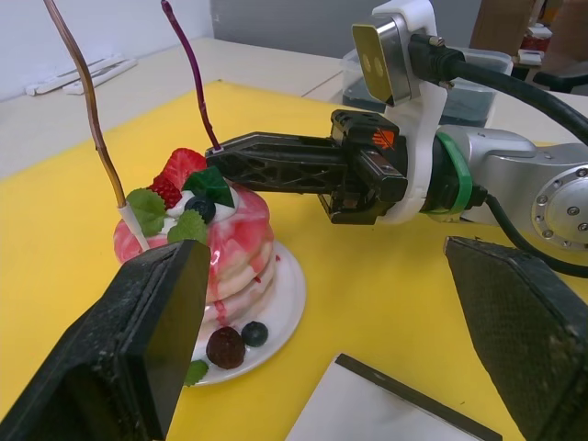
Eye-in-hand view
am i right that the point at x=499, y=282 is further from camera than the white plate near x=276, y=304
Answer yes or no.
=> No
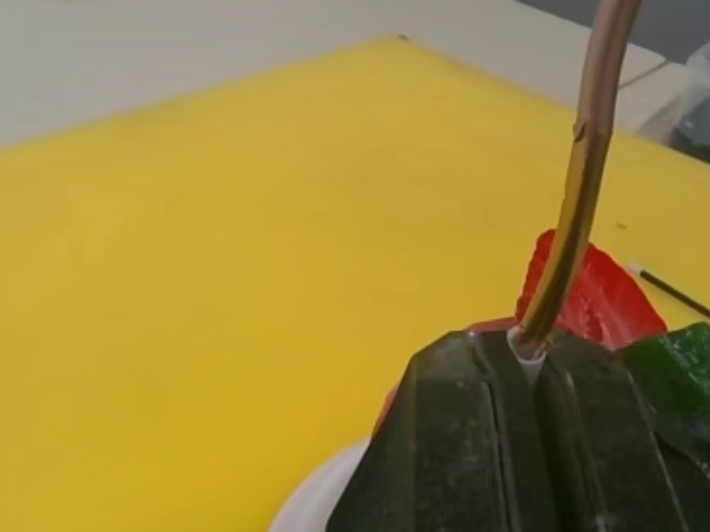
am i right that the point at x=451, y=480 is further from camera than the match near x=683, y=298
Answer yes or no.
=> No
